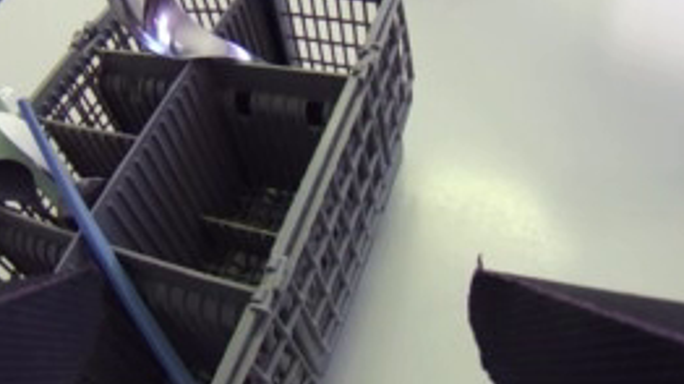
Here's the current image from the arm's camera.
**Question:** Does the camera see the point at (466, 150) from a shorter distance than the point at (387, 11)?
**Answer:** no

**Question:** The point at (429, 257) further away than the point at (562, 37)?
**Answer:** no

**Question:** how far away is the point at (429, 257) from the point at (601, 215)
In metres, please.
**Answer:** ~0.100 metres

